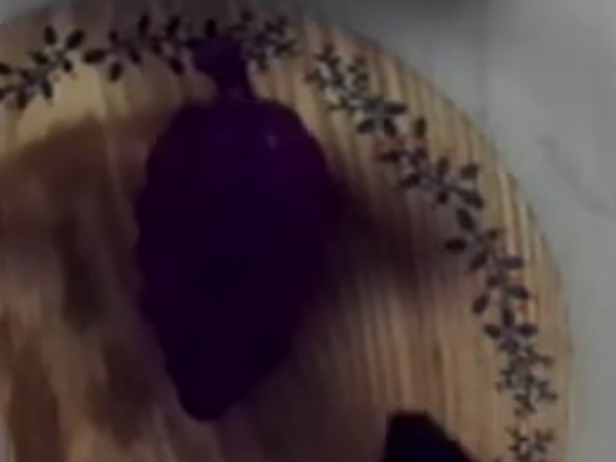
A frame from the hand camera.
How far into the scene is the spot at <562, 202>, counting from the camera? 0.327 meters
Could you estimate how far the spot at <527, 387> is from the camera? 0.320 meters
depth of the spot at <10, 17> 0.337 meters
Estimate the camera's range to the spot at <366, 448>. 0.336 meters
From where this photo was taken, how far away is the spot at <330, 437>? 0.337 meters
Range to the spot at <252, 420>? 0.340 meters
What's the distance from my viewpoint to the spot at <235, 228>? 0.288 meters
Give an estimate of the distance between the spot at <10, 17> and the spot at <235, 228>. 0.133 meters
